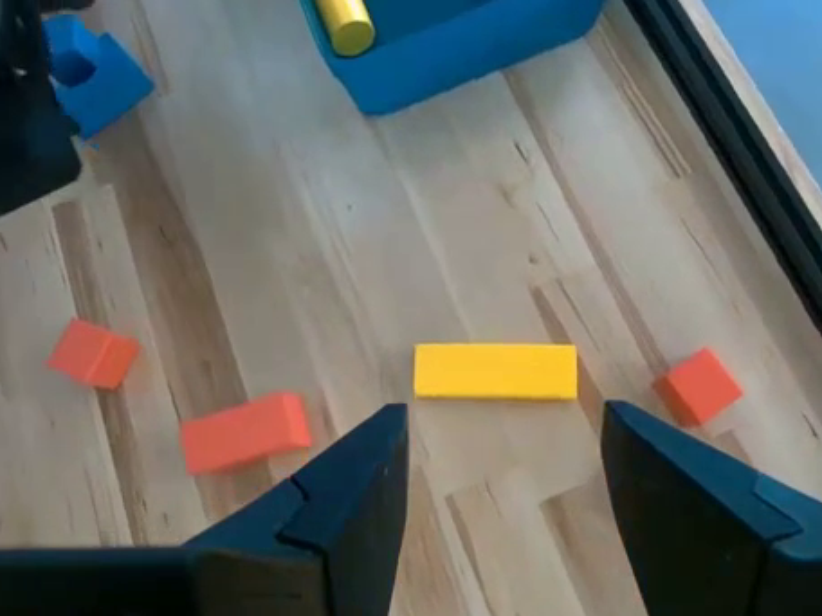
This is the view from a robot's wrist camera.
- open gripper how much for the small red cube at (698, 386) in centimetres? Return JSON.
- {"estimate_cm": 3.6}
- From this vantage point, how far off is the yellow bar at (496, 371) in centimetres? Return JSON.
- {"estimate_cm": 32.5}
